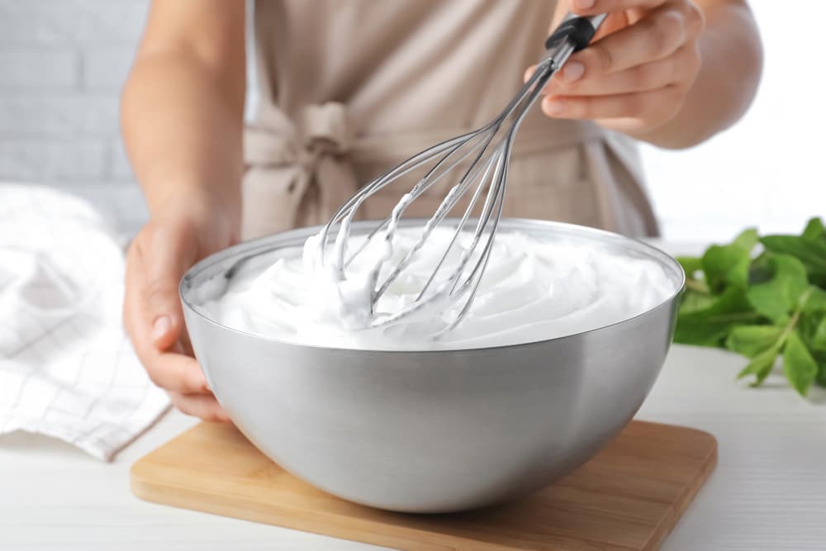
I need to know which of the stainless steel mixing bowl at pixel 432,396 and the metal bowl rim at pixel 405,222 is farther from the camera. metal bowl rim
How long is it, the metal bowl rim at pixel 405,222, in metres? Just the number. 0.275
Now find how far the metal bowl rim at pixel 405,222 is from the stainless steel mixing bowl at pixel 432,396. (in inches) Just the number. 8.7
